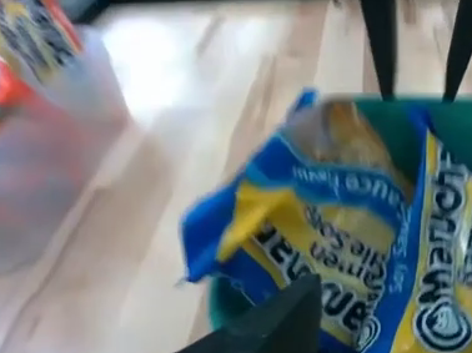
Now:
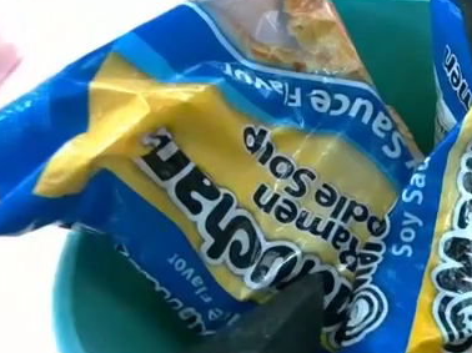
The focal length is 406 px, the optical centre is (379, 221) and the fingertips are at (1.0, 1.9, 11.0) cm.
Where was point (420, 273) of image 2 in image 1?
[407, 301]
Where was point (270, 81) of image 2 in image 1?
[320, 174]
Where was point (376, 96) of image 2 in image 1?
[389, 178]
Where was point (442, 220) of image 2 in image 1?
[421, 263]
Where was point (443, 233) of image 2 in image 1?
[422, 272]
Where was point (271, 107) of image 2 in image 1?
[322, 191]
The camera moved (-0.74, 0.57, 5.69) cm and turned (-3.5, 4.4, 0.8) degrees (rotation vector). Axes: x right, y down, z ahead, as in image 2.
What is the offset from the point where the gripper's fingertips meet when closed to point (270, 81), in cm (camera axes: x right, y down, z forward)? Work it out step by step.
Match in image 1: (320, 174)
Lens distortion: small
With the camera's turn undone = (320, 174) rotated by (3.5, -4.4, -0.8) degrees = (286, 149)
Disparity in y = 149 − 81 = 68 px
Pixels from centre = 149 − 221 = -72 px
Depth = (focal length × move down − pixels from centre × move ahead) ÷ disparity = (406 × 0.57 − (-72) × 5.69) ÷ 68 = (231.42 − (-409.68)) ÷ 68 = 641.1 ÷ 68 = 9.4 cm
Right of the camera = (x − centre x) × depth ÷ focal length = (270 − 379) × 9.4 ÷ 406 = -2.5 cm
Down from the camera = (y − centre y) × depth ÷ focal length = (81 − 221) × 9.4 ÷ 406 = -3.2 cm
From the fingertips = (right, down, depth) − fingertips = (-2.5, -3.2, 9.4) − (1.0, 1.9, 11.0) = (-3.5, -5.1, -1.6) cm
Would the fingertips close on that exact spot? no
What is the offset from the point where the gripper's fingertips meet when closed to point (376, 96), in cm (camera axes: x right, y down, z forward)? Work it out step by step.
Match in image 1: (389, 178)
Lens distortion: small
With the camera's turn undone = (389, 178) rotated by (3.5, -4.4, -0.8) degrees = (357, 153)
Disparity in y = 153 − 96 = 57 px
Pixels from centre = 153 − 221 = -68 px
Depth = (focal length × move down − pixels from centre × move ahead) ÷ disparity = (406 × 0.57 − (-68) × 5.69) ÷ 57 = (231.42 − (-386.92)) ÷ 57 = 618.34 ÷ 57 = 10.8 cm
Right of the camera = (x − centre x) × depth ÷ focal length = (376 − 379) × 10.8 ÷ 406 = -0.1 cm
Down from the camera = (y − centre y) × depth ÷ focal length = (96 − 221) × 10.8 ÷ 406 = -3.3 cm
From the fingertips = (right, down, depth) − fingertips = (-0.1, -3.3, 10.8) − (1.0, 1.9, 11.0) = (-1.1, -5.2, -0.2) cm
Would the fingertips close on that exact spot? no
